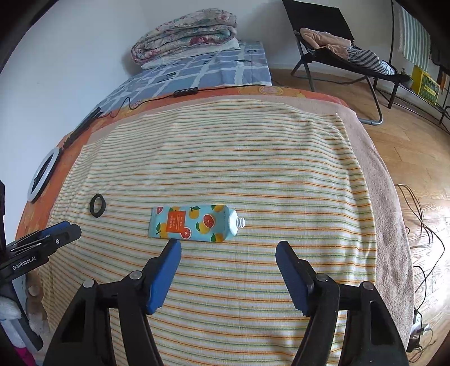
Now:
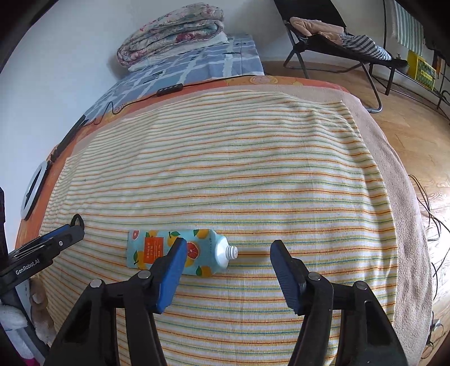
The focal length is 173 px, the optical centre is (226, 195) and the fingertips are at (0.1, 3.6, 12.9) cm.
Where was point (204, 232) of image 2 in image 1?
[219, 207]
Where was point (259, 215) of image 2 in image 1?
[262, 198]
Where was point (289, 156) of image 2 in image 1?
[287, 156]
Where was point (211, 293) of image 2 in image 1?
[221, 256]
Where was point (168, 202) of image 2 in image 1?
[189, 185]
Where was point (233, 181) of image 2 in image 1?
[242, 172]
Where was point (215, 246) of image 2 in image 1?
[228, 217]
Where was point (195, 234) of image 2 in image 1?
[212, 208]
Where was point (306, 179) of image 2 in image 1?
[299, 174]
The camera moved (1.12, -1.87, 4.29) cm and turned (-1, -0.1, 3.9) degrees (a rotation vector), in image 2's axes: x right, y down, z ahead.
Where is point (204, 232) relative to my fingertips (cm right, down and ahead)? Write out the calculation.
In image 1: (219, 207)
Lens distortion: small
Corrected for the turn = (219, 207) rotated by (1, 0.1, -3.9) degrees = (220, 204)
Disparity in y = 204 - 232 = -28 px
Pixels from centre = 204 - 195 = 9 px
Depth = (focal length * move down - pixels from centre * move ahead) / disparity = (173 * (-1.87) - 9 * 4.29) / (-28) = (-323.51 - 38.61) / (-28) = -362.12 / (-28) = 12.9 cm
Right of the camera = (x - centre x) * depth / focal length = (204 - 226) * 12.9 / 173 = -1.6 cm
Down from the camera = (y - centre y) * depth / focal length = (232 - 195) * 12.9 / 173 = 2.8 cm
From the fingertips = (right, down, depth) - fingertips = (-1.6, 2.8, 12.9) - (0.1, 3.6, 12.9) = (-1.7, -0.8, 0.0) cm
Is that point where the fingertips would close? yes
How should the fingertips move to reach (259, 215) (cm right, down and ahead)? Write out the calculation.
In image 1: (262, 198)
Lens distortion: small
Corrected for the turn = (262, 198) rotated by (1, 0.1, -3.9) degrees = (262, 193)
Disparity in y = 193 - 215 = -22 px
Pixels from centre = 193 - 195 = -2 px
Depth = (focal length * move down - pixels from centre * move ahead) / disparity = (173 * (-1.87) - (-2) * 4.29) / (-22) = (-323.51 - (-8.58)) / (-22) = -314.93 / (-22) = 14.3 cm
Right of the camera = (x - centre x) * depth / focal length = (259 - 226) * 14.3 / 173 = 2.7 cm
Down from the camera = (y - centre y) * depth / focal length = (215 - 195) * 14.3 / 173 = 1.7 cm
From the fingertips = (right, down, depth) - fingertips = (2.7, 1.7, 14.3) - (0.1, 3.6, 12.9) = (2.6, -1.9, 1.4) cm
Is that point where the fingertips would close? no
